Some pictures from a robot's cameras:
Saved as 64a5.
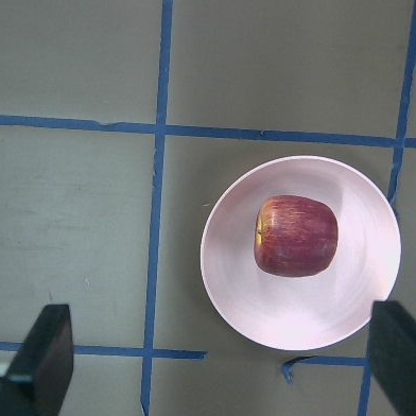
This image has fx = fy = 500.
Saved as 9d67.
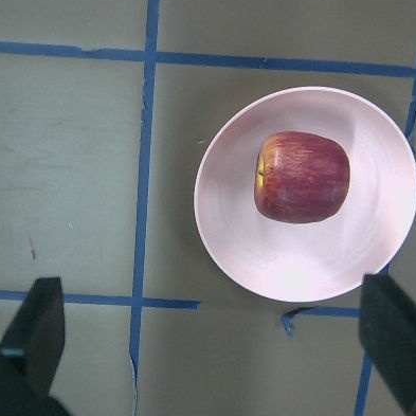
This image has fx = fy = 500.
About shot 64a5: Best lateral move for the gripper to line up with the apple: right.
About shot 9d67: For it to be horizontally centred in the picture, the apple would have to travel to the left.
